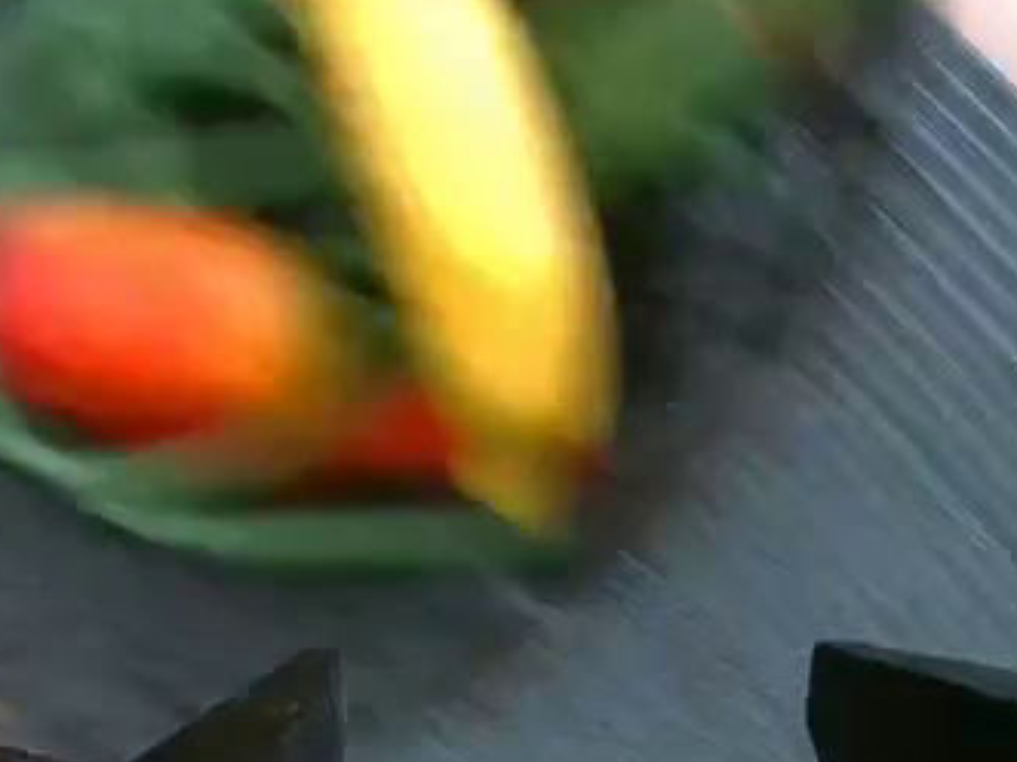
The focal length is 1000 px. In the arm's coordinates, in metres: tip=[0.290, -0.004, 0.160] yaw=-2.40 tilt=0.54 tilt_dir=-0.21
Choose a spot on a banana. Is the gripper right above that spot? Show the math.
Banana: pixel (456, 207)
Where the gripper would land: (733, 624)
Offset right in the image ≈ -0.050 m
Offset up in the image ≈ 0.092 m
Image right, in the arm's axes = (cos(yaw), sin(yaw)) = (cos(-2.40), sin(-2.40)) = (-0.737, -0.675)
Image up, in the arm's axes = (-sin(yaw), cos(yaw)) = (0.675, -0.737)
Move = offset right × image right + offset up × image up = -0.050 × (-0.737, -0.675) + 0.092 × (0.675, -0.737) = (0.099, -0.034) m
New position = tip + move = (0.290, -0.004) + (0.099, -0.034) = (0.389, -0.038) m
Distance to move = √(0.099² + (-0.034)²) = 0.105 m
Lined up (within 0.02 m)? 0.105 ≥ 0.02, so no
